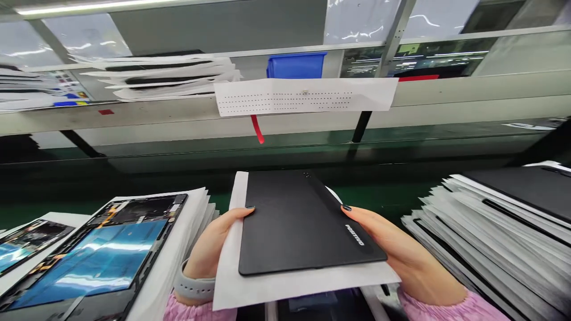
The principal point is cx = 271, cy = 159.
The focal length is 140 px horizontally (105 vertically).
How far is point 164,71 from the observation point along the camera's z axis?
210 mm

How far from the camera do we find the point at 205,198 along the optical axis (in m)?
0.32

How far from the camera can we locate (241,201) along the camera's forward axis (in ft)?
0.76

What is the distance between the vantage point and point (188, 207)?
283 mm

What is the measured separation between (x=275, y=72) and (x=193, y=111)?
446 mm

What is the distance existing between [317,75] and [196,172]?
1092 millimetres

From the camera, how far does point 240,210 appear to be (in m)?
0.19

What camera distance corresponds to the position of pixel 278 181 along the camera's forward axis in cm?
29.1

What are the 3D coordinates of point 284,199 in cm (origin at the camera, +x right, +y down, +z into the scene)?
(2.2, 9.0, 23.7)

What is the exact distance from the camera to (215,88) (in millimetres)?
217

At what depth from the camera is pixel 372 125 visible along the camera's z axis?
1.44m

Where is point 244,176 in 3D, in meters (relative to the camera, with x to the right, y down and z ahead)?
(-0.063, 0.051, 0.318)

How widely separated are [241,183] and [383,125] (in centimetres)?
180.3

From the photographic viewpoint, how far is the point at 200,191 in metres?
0.32

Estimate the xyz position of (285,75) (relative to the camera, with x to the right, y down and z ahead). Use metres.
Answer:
(0.051, -0.433, 0.537)

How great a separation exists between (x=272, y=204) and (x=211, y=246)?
102 millimetres
